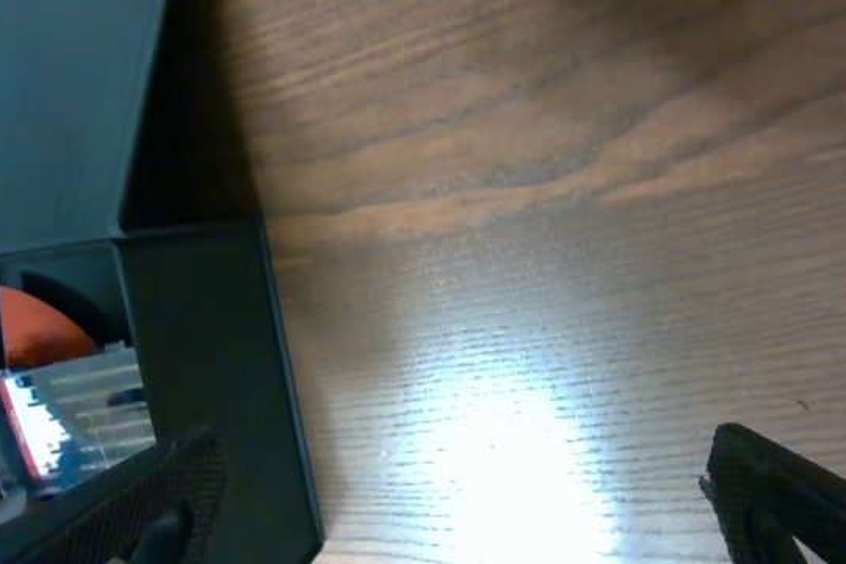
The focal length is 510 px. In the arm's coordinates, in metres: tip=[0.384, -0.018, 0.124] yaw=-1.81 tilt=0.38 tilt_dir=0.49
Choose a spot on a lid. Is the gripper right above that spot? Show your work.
Lid: pixel (57, 54)
Going straight down, the gripper lands at: (541, 314)
Error right in the picture ≈ -0.213 m
Error up in the picture ≈ 0.112 m
Picture right, in the arm's axes = (cos(yaw), sin(yaw)) = (cos(-1.81), sin(-1.81)) = (-0.237, -0.972)
Picture up, in the arm's axes = (-sin(yaw), cos(yaw)) = (0.972, -0.237)
Move = error right · picture right + error up · picture up = -0.213 · (-0.237, -0.972) + 0.112 · (0.972, -0.237) = (0.159, 0.180) m
Target = tip + move = (0.384, -0.018) + (0.159, 0.180) = (0.543, 0.162) m
Length of the move = √(0.159² + 0.180²) = 0.240 m
Lined up (within 0.02 m)? 0.240 ≥ 0.02, so no
